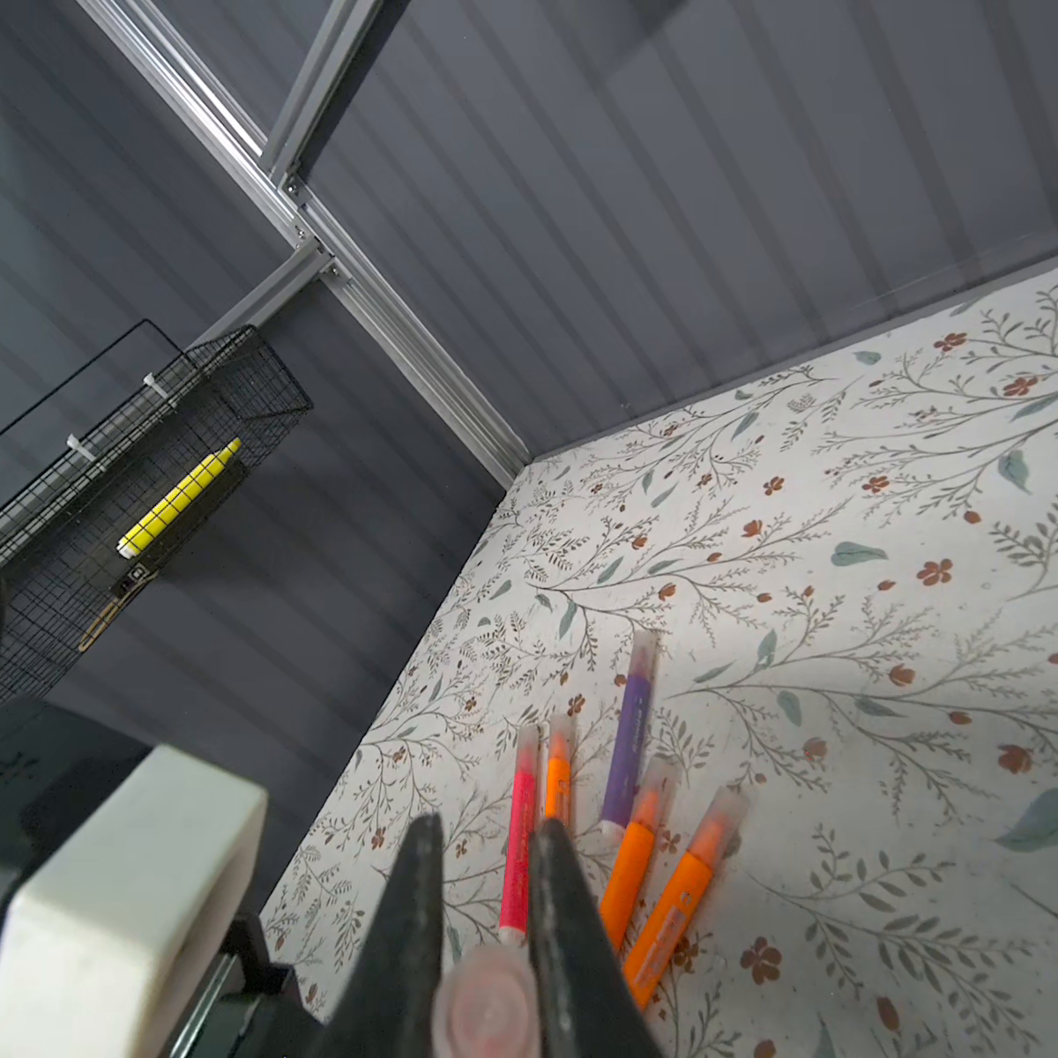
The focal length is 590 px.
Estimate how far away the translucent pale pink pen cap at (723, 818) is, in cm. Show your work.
True size ~ 3.6 cm
Edges: (700, 860), (738, 792)
Size in the image = sqrt((738 - 700)**2 + (860 - 792)**2) = 78 px
Distance = focal length * true size / size in the image = 590 * 3.6 / 78 = 27.2 cm
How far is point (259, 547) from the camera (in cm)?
65.8
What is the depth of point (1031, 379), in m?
0.346
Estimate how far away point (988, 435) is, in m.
0.341
